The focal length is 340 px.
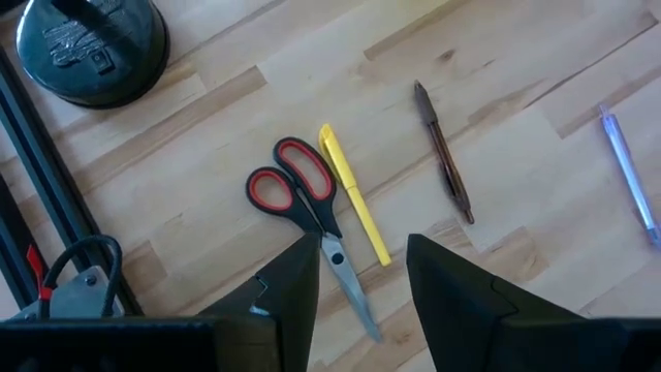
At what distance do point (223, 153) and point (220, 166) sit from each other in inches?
0.51

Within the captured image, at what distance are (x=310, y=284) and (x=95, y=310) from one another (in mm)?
268

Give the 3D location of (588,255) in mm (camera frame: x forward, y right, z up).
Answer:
(297, 229, -60)

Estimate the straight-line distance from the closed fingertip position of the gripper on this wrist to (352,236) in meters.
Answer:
0.19

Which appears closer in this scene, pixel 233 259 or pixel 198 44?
pixel 233 259

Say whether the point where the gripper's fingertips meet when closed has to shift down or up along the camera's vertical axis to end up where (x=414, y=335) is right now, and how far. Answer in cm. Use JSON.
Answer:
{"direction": "down", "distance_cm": 10.8}

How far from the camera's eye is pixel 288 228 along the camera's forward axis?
30.2cm

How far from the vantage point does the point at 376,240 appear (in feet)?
0.97

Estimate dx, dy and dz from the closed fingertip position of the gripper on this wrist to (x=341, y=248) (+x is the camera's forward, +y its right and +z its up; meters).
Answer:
(0.186, -0.003, -0.033)

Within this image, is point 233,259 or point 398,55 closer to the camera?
point 233,259

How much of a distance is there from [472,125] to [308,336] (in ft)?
0.93

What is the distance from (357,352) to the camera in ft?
0.94

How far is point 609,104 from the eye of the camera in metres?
0.32

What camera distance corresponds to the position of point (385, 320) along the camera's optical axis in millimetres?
291

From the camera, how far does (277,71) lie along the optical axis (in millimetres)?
323

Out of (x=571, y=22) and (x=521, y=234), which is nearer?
(x=521, y=234)

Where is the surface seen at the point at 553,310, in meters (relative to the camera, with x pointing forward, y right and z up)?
(0.060, 0.040, -0.022)

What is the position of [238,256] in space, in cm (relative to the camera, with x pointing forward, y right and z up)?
(29.9, -8.5, -6.1)

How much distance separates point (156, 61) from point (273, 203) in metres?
0.17

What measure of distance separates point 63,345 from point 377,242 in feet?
0.88

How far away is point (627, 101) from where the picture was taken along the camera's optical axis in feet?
1.04

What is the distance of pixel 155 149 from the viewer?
313mm

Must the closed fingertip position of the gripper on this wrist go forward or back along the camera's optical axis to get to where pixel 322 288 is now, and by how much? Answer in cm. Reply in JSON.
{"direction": "forward", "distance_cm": 18.5}

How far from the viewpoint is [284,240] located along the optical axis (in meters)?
0.30

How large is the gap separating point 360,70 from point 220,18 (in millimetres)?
150
